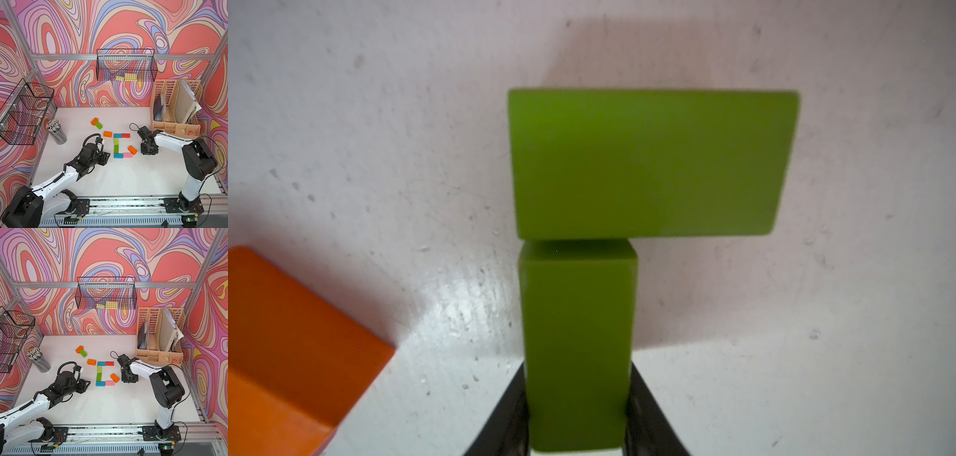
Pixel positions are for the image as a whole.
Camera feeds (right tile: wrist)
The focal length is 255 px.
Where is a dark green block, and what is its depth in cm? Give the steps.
Position in the image: (575, 315)
Edge pixels: (525, 347), (631, 344)
Apparent span = √((631 − 525)² + (347 − 344)²) = 106 px
Actual span ≈ 2.9 cm
Depth = focal length × actual span / apparent span = 255 × 2.9 / 106 = 7.0 cm
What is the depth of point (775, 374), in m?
0.114
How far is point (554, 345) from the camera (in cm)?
6.8
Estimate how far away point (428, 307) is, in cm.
9.5
